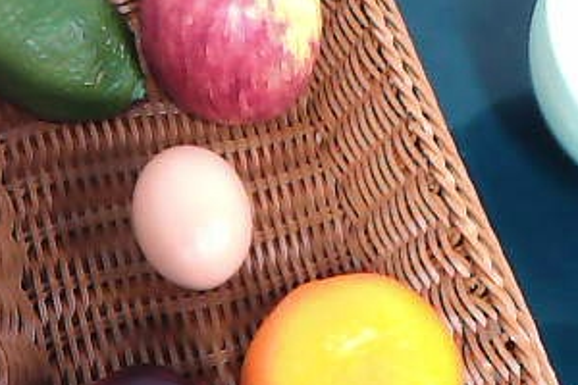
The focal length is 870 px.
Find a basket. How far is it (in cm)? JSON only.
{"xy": [27, 295], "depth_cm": 33.1}
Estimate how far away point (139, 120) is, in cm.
37.4
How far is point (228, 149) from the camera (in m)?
0.376
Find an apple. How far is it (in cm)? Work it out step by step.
Pixel: (230, 8)
Opposite edges: (141, 24), (320, 24)
Apparent size = 320 - 141 = 179 px
Real size ≈ 6.8 cm
Distance = focal length · real size / apparent size = 870 · 6.8 / 179 = 33.1 cm
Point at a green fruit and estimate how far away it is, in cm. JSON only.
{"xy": [41, 41], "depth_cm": 32.1}
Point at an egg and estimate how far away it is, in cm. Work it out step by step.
Pixel: (191, 201)
Opposite edges: (191, 147), (191, 287)
Apparent size = 287 - 147 = 140 px
Real size ≈ 5.5 cm
Distance = focal length · real size / apparent size = 870 · 5.5 / 140 = 34.2 cm
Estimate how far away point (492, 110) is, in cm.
42.7
